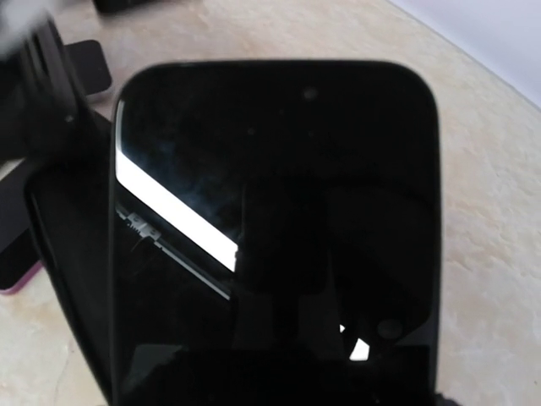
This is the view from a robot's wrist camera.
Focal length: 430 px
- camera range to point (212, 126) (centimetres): 8.9
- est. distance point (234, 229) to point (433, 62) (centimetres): 44.8
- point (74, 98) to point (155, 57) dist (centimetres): 22.7
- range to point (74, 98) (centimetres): 16.9
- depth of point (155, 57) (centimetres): 37.6
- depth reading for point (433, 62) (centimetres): 45.6
